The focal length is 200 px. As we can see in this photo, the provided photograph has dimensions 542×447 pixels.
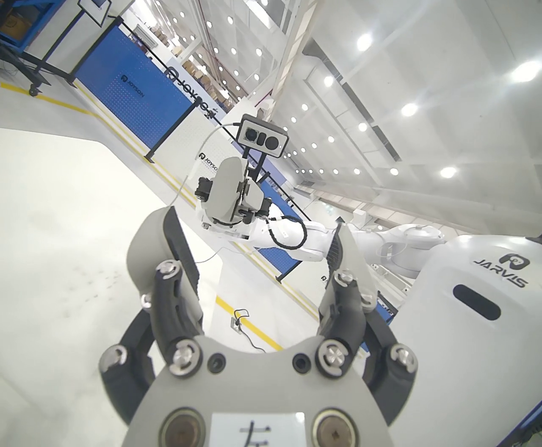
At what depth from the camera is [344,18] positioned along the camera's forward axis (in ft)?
9.791

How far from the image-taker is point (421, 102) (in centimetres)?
310.2

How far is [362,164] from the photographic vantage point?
18.162 feet

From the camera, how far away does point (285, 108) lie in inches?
243.01

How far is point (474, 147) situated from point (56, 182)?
4717mm

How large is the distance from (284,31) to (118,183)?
17.053 ft

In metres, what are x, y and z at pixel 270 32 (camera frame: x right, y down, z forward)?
(0.164, -4.175, 4.204)

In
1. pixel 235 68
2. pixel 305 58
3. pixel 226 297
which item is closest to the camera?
pixel 226 297

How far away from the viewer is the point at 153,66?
2.652m

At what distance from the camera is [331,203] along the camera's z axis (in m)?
6.790

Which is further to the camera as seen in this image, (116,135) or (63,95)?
(116,135)

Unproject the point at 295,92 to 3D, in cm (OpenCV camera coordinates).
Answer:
(87.2, -351.8, 532.0)

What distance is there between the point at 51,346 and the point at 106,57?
384.9 cm

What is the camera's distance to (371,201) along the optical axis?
247.22 inches

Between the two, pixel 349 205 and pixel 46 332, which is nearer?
pixel 46 332

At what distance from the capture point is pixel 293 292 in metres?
3.951

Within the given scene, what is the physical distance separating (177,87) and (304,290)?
399.9 cm

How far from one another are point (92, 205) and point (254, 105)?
20.956 ft

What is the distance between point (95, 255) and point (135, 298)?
10.4 centimetres

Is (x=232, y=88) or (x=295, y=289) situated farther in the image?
(x=232, y=88)

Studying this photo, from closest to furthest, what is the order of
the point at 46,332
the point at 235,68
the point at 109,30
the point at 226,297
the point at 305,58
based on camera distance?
1. the point at 46,332
2. the point at 226,297
3. the point at 109,30
4. the point at 305,58
5. the point at 235,68

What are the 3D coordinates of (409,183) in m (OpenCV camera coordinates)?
(3.516, -0.977, 4.734)

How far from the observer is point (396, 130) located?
387.8 cm
